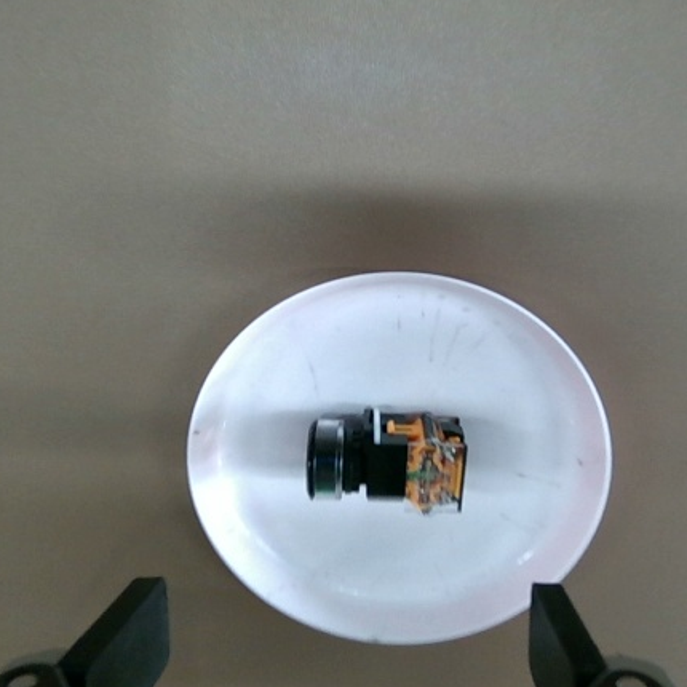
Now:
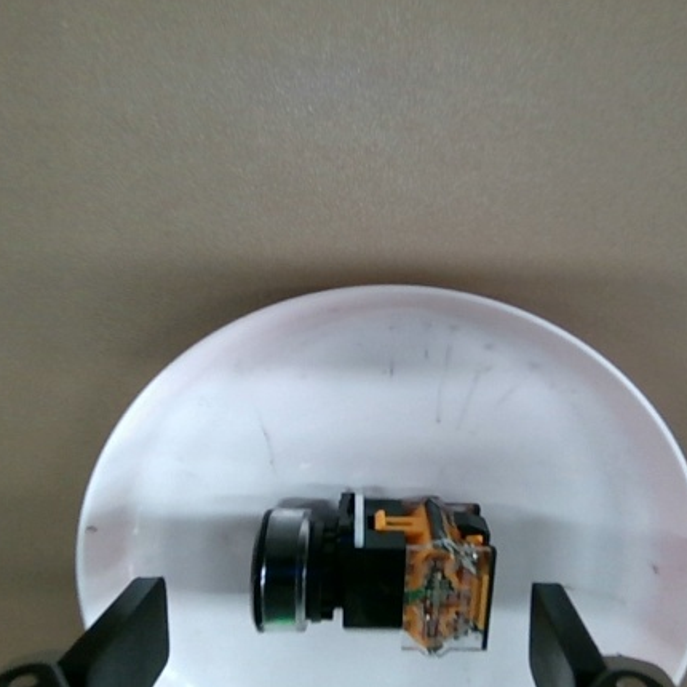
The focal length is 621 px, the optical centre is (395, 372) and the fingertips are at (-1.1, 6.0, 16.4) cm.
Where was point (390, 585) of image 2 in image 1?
[397, 469]
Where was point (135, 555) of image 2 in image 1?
[222, 449]
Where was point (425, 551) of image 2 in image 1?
[420, 447]
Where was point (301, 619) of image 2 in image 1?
[338, 491]
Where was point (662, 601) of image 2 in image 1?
[583, 484]
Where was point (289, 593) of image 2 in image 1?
[331, 474]
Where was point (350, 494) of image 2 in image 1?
[370, 410]
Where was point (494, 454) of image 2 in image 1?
[469, 382]
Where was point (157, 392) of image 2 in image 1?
[240, 342]
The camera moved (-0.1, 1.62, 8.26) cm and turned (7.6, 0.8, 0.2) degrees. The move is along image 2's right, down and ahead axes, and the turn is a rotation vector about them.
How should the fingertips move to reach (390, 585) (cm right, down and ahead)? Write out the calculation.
Same point in image 1: (397, 469)
Lens distortion: small
With the camera's turn undone = (397, 469) rotated by (-7.6, -0.8, -0.2) degrees = (389, 556)
Parallax in y = 556 - 585 = -29 px
Pixels from centre = 556 - 372 = 184 px
Depth = (focal length · move down - pixels from centre · move ahead) / parallax = (621 · 1.62 - 184 · 8.26) / (-29) = (1006.02 - 1519.84) / (-29) = -513.82 / (-29) = 17.7 cm
Right of the camera = (x - centre x) · depth / focal length = (390 - 395) · 17.7 / 621 = -0.1 cm
Down from the camera = (y - centre y) · depth / focal length = (585 - 372) · 17.7 / 621 = 6.1 cm
Offset = (right, down, depth) - fingertips = (-0.1, 6.1, 17.7) - (-1.1, 6.0, 16.4) = (1.0, 0.1, 1.3) cm
Between the fingers? maybe
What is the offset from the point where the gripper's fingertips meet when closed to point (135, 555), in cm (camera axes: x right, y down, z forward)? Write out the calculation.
Same point in image 1: (222, 449)
Lens distortion: small
With the camera's turn undone = (222, 449) rotated by (-7.6, -0.8, -0.2) degrees = (208, 536)
Parallax in x = 208 - 135 = 73 px
Pixels from centre = 208 - 395 = -187 px
Depth = (focal length · move right - pixels from centre · move ahead) / parallax = (621 · (-0.1) - (-187) · 8.26) / 73 = (-62.1 - (-1544.62)) / 73 = 1482.52 / 73 = 20.3 cm
Right of the camera = (x - centre x) · depth / focal length = (135 - 395) · 20.3 / 621 = -8.5 cm
Down from the camera = (y - centre y) · depth / focal length = (555 - 372) · 20.3 / 621 = 6.0 cm
Offset = (right, down, depth) - fingertips = (-8.5, 6.0, 20.3) - (-1.1, 6.0, 16.4) = (-7.4, 0.0, 3.9) cm
Between the fingers? no
